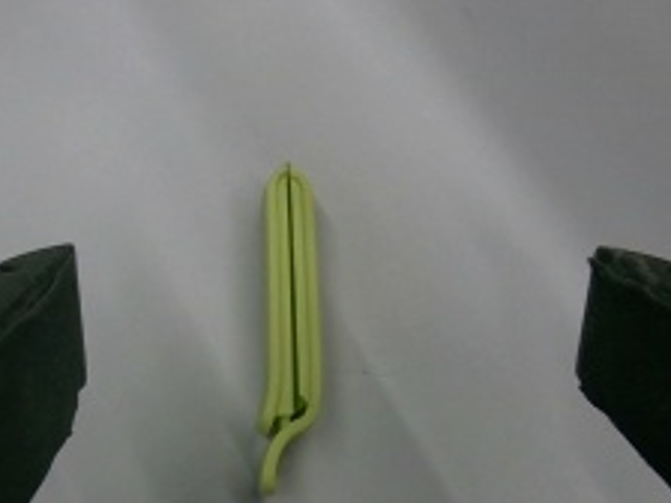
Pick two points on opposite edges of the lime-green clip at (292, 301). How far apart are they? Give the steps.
Actual span: about 6.0 cm
Edges: (289, 448), (296, 172)
Span in pixels = sqrt((296 - 289)^2 + (448 - 172)^2) = 276 px
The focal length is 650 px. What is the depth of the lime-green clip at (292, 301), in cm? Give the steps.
Distance from the camera = focal length * actual span / span in pixels = 650 * 6.0 / 276 = 14.1 cm
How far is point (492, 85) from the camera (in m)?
0.171
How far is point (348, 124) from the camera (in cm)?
16.3
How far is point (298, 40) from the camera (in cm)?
17.1
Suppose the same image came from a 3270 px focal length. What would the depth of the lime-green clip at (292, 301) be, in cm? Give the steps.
Distance from the camera = focal length * actual span / span in pixels = 3270 * 6.0 / 276 = 71.1 cm
